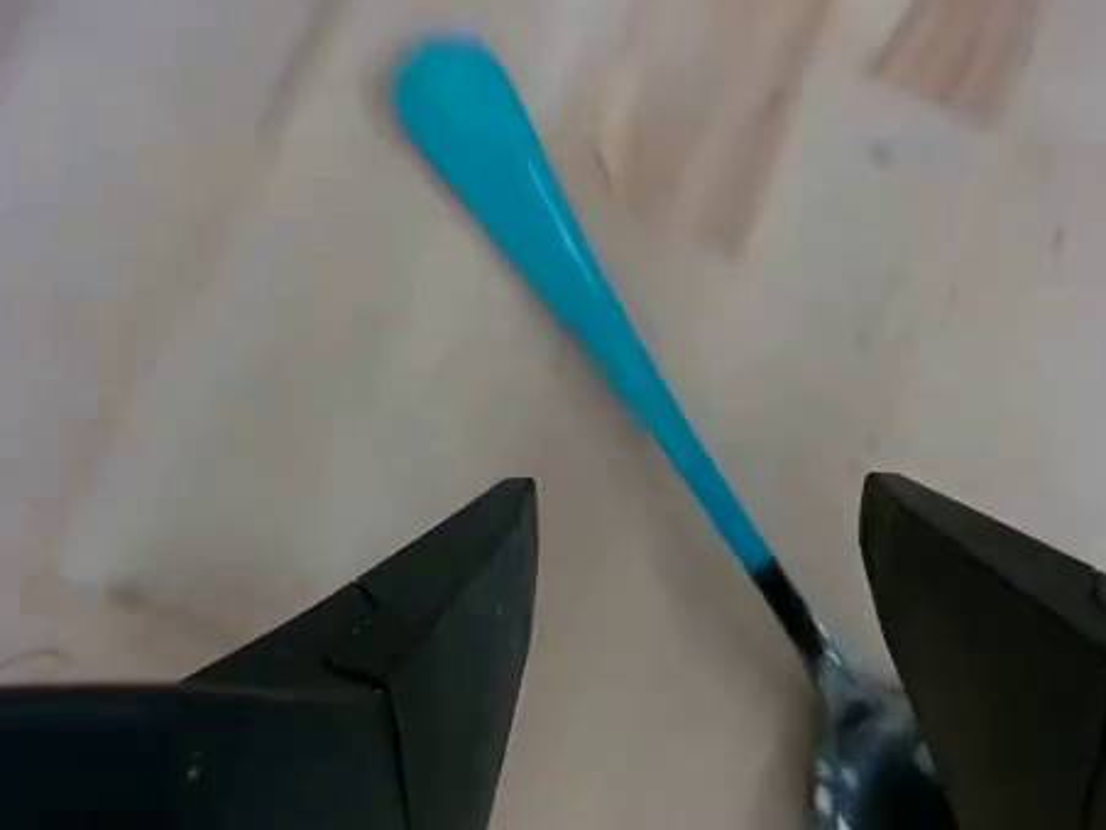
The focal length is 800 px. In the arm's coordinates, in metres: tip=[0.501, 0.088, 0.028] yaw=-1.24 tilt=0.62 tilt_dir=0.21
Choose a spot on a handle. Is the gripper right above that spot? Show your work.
Handle: pixel (586, 280)
Spot straight below the gripper: (685, 536)
Error right in the picture ≈ -0.018 m
Error up in the picture ≈ 0.045 m
Picture right, in the arm's axes = (cos(yaw), sin(yaw)) = (cos(-1.24), sin(-1.24)) = (0.325, -0.946)
Picture up, in the arm's axes = (-sin(yaw), cos(yaw)) = (0.946, 0.325)
Move = error right · picture right + error up · picture up = -0.018 · (0.325, -0.946) + 0.045 · (0.946, 0.325) = (0.037, 0.032) m
Goal = tip + move = (0.501, 0.088) + (0.037, 0.032) = (0.538, 0.120) m
Length of the move = √(0.037² + 0.032²) = 0.049 m
Lined up (within 0.02 m)? 0.049 ≥ 0.02, so no
